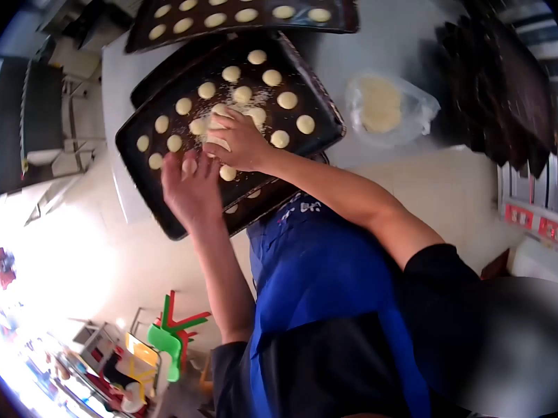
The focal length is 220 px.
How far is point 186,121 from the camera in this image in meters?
0.54

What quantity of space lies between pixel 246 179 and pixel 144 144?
13.71 inches

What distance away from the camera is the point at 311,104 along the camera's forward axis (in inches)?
21.16

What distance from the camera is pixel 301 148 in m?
0.57

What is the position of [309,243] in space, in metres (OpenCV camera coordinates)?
(0.053, 0.060, 0.373)

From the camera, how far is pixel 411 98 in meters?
0.52

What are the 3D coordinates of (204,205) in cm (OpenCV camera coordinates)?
(-12.1, -0.6, 33.4)

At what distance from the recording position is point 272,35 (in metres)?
0.46

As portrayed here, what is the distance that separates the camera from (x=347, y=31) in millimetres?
345

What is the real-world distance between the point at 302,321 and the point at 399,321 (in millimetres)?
110

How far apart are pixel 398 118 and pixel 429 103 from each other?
124mm

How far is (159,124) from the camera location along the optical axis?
0.54 meters

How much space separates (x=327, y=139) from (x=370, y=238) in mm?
315

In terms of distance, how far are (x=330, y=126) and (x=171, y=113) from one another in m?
0.46

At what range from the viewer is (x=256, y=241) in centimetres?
59.5

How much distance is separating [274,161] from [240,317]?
306mm

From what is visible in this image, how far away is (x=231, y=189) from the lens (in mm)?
594

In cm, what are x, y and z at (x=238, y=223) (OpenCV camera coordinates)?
(-12.9, 4.5, 66.9)
